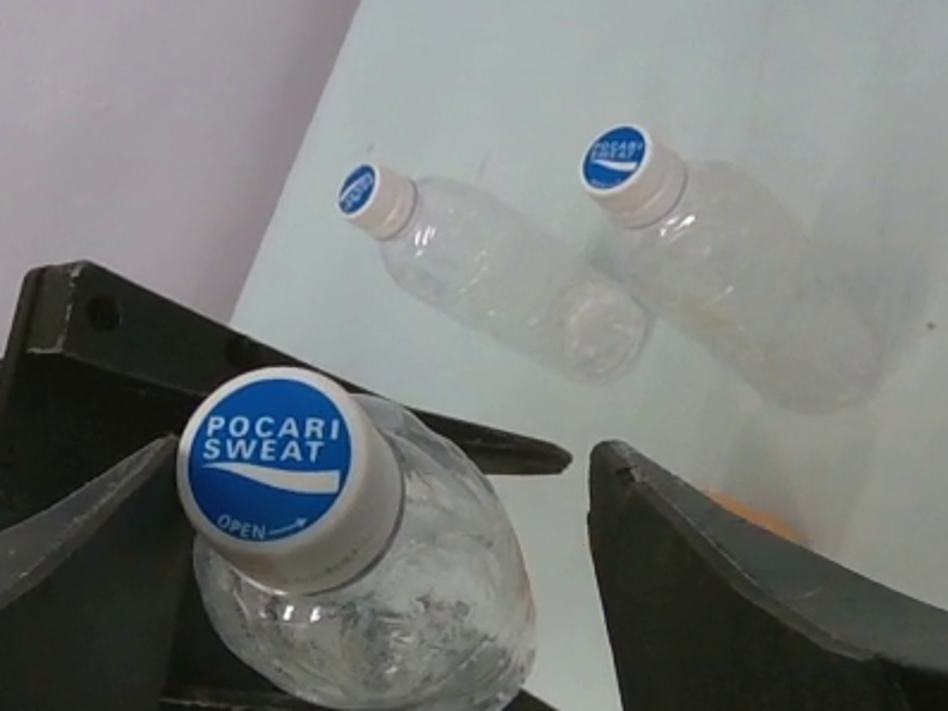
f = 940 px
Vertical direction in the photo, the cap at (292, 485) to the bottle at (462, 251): up.
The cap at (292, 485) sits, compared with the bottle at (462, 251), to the left in the photo.
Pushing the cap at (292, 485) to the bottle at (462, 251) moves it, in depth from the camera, farther
